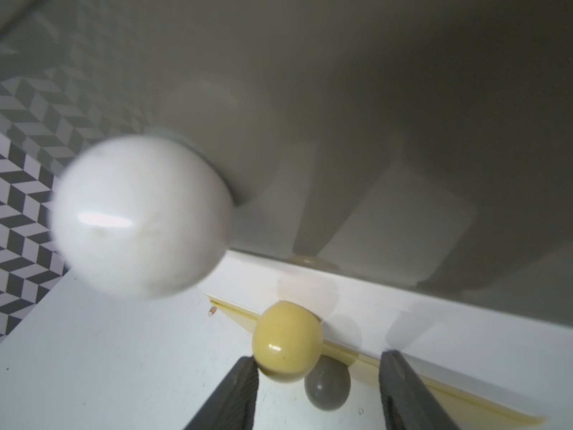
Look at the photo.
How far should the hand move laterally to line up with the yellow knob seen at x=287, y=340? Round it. 1 cm to the left or so.
